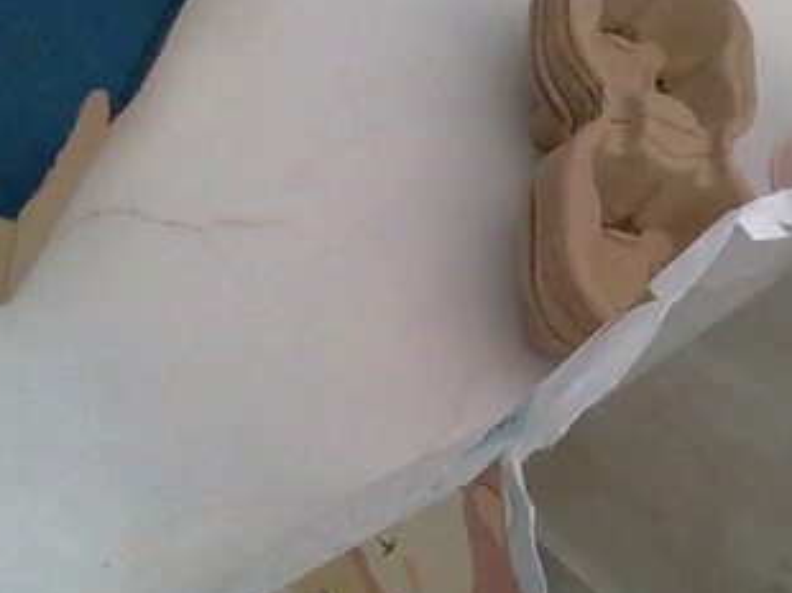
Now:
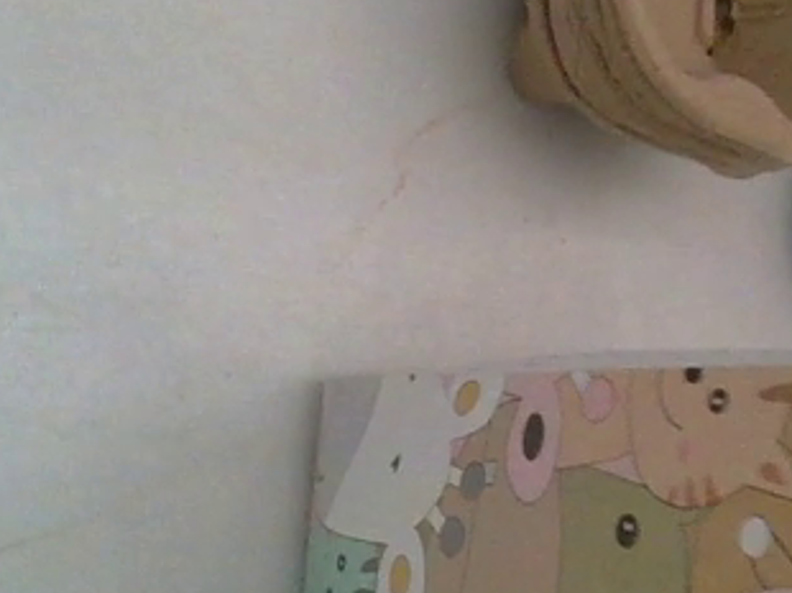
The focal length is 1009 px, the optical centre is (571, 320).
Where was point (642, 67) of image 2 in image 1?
[596, 316]
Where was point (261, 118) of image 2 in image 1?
[362, 383]
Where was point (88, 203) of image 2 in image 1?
[259, 442]
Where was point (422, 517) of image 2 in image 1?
out of view
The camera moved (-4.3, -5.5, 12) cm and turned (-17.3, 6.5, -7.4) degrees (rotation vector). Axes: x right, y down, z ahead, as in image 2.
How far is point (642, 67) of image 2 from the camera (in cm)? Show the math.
Match in image 1: (596, 316)
Lens distortion: small
With the camera's turn undone = (596, 316) rotated by (17.3, -6.5, 7.4) degrees = (500, -3)
Parallax in x = 500 - 642 = -142 px
Pixels from centre = 500 - 571 = -71 px
Depth = (focal length * move right - pixels from centre * move ahead) / parallax = (1009 * (-4.3) - (-71) * 12) / (-142) = (-4338.7 - (-852)) / (-142) = -3486.7 / (-142) = 24.6 cm
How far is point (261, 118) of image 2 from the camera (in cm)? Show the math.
Match in image 1: (362, 383)
Lens distortion: small
With the camera's turn undone = (362, 383) rotated by (17.3, -6.5, 7.4) degrees = (243, 34)
Parallax in y = 34 - 118 = -84 px
Pixels from centre = 34 - 320 = -286 px
Depth = (focal length * move down - pixels from centre * move ahead) / parallax = (1009 * (-5.5) - (-286) * 12) / (-84) = (-5549.5 - (-3432)) / (-84) = -2117.5 / (-84) = 25.2 cm
